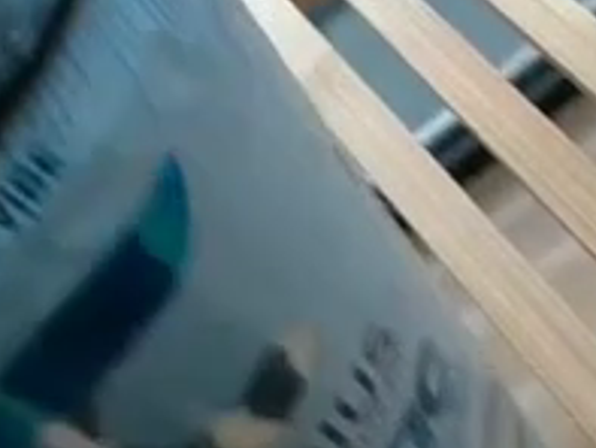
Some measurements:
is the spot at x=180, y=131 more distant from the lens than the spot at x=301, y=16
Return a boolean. False
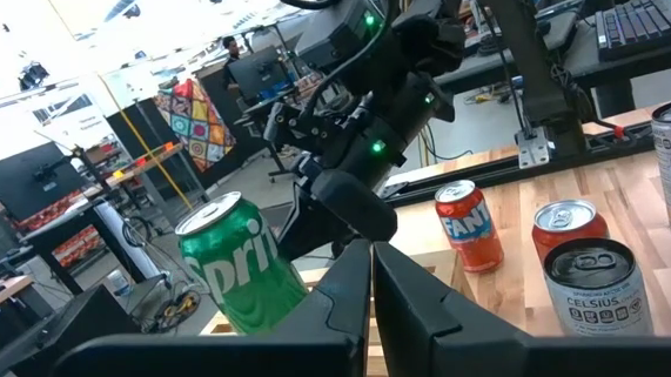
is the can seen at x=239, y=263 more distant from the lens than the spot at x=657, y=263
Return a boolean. False
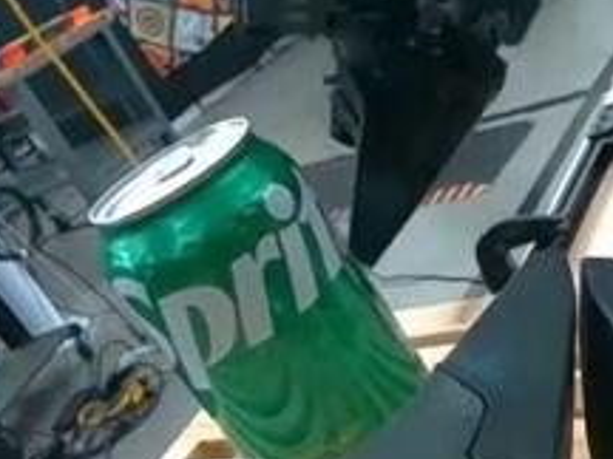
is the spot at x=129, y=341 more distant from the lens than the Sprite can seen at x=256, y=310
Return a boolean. True
